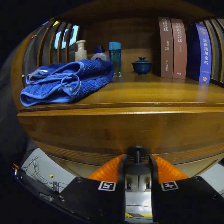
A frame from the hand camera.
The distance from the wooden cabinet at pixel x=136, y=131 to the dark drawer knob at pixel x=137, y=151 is 1.4 inches.
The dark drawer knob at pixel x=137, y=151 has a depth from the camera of 4.8 inches.
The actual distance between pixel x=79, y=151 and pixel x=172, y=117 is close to 6.2 inches.
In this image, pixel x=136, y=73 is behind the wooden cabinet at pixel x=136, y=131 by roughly 9.7 inches.
